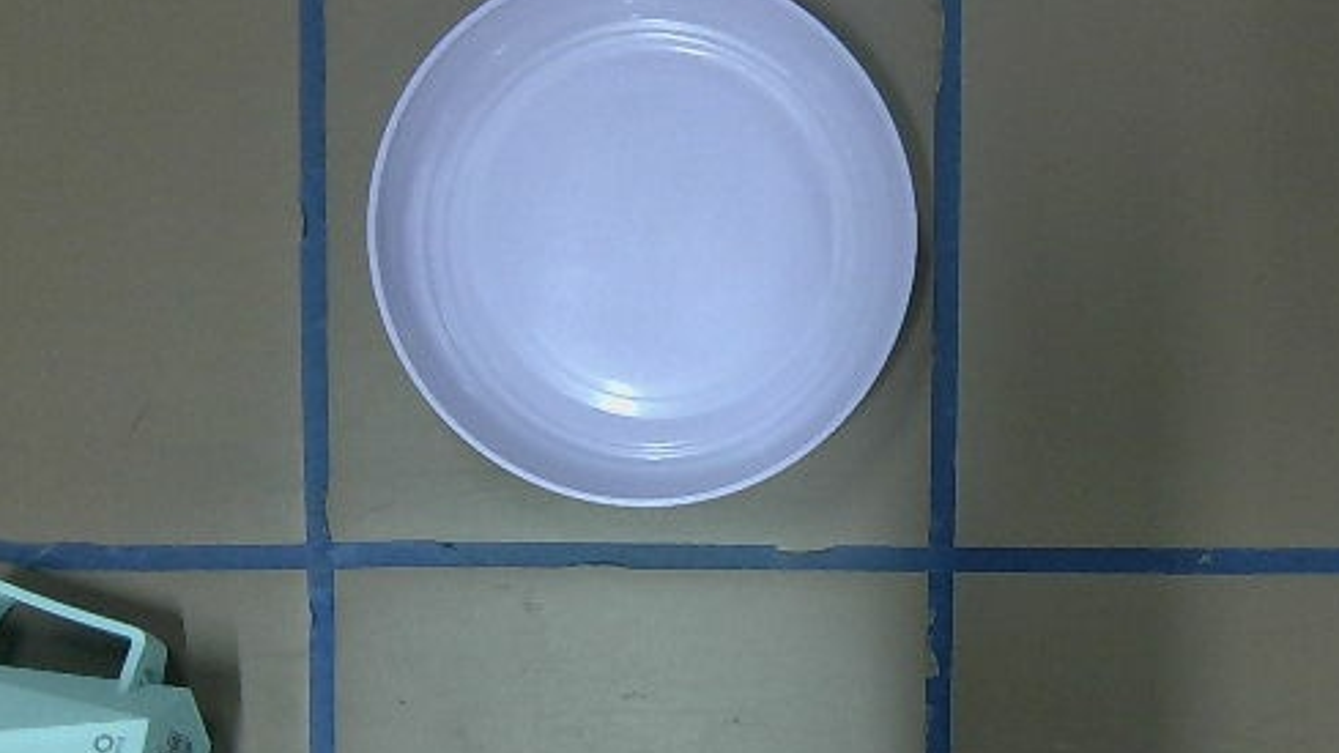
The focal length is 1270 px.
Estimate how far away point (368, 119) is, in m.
0.487
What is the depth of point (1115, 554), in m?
0.497
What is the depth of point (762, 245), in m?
0.484
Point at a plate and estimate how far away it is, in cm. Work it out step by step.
Pixel: (647, 214)
Opposite edges: (368, 231), (915, 231)
Apparent size = 915 − 368 = 547 px
Physical size ≈ 20.2 cm
Depth = focal length × physical size / apparent size = 1270 × 20.2 / 547 = 46.9 cm
